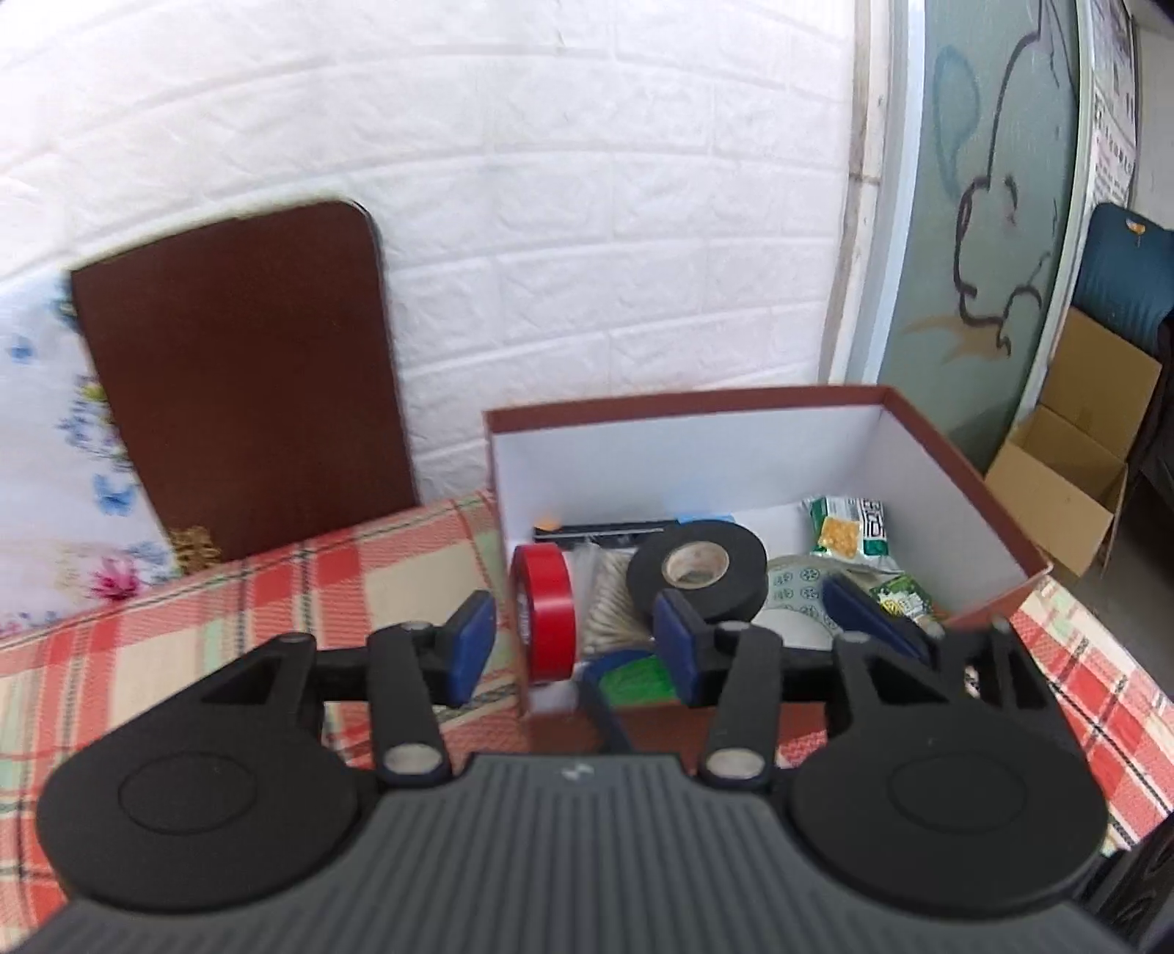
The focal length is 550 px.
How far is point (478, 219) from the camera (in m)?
0.354
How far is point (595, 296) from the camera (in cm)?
43.3
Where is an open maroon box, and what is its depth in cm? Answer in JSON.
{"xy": [976, 485], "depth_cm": 27.1}
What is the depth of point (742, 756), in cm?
6.1
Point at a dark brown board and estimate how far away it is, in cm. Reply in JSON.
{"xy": [235, 382], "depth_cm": 30.6}
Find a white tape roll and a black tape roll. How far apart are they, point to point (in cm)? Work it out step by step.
White tape roll: pixel (797, 588), depth: about 31.8 cm
Black tape roll: pixel (698, 569), depth: about 28.6 cm
Gap in the image plane: about 7.6 cm
Depth gap = 31.8 - 28.6 = 3.2 cm
Distance = sqrt(gap in the image plane^2 + depth gap^2) = sqrt(7.6^2 + 3.2^2) = 8.2 cm
